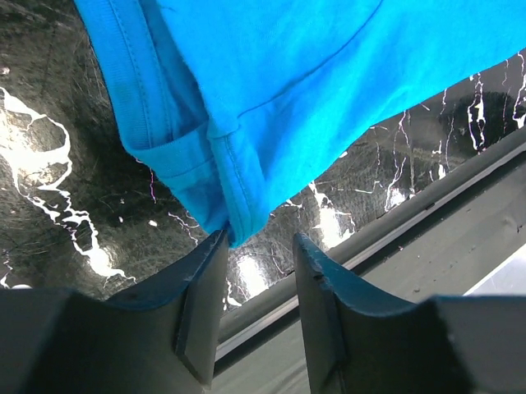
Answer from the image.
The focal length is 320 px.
Sliding the grey rail at <427, 205> straight sideways out of the frame, which way is the longer trip, right or left? left
If the centre marker had to be moved to sit on the grey rail at <427, 205>, should the marker go left or right? right
